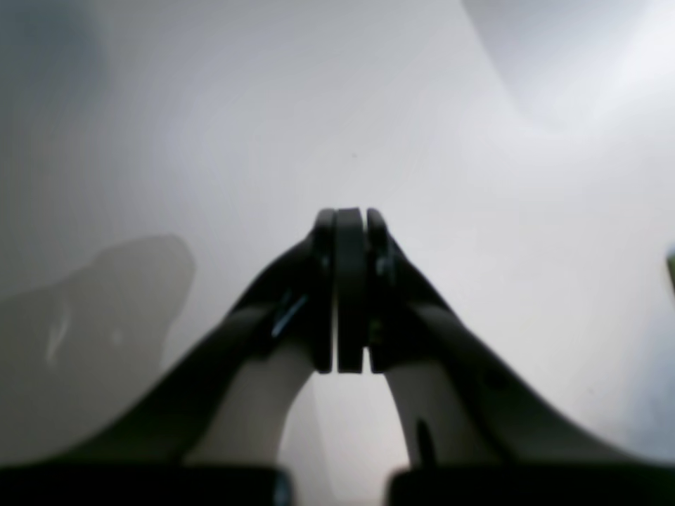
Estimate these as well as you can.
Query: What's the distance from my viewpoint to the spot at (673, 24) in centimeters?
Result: 30.8 centimeters
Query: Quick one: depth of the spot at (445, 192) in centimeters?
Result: 24.6 centimeters
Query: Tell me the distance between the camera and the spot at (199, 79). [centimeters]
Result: 21.2 centimeters
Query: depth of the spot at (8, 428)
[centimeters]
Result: 18.0 centimeters
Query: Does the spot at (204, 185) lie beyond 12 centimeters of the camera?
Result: yes
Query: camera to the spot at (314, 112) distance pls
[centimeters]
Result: 22.7 centimeters
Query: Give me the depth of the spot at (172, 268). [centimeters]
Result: 20.3 centimeters
